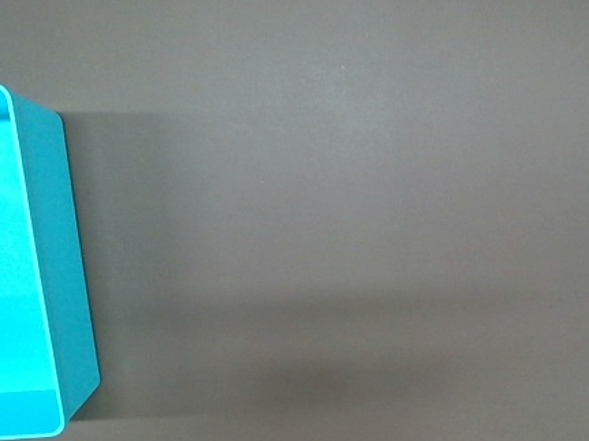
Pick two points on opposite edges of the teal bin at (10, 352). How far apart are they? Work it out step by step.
Actual span ≈ 32.4 cm
Edges: (11, 93), (11, 438)
Span in the image = 438 - 93 = 345 px
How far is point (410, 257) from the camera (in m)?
0.592
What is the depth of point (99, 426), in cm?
61.4
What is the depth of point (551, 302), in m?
0.611
